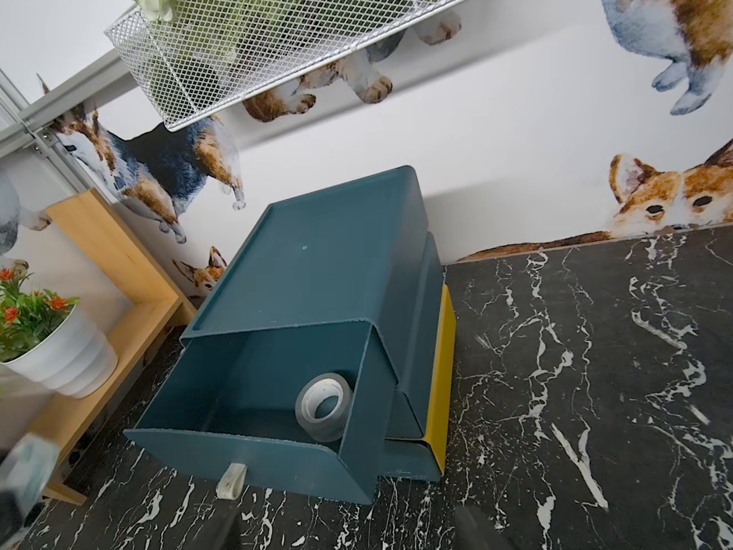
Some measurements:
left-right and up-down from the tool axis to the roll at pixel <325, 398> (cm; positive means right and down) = [-2.2, 11.8]
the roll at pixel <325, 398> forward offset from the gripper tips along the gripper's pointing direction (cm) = 19.4
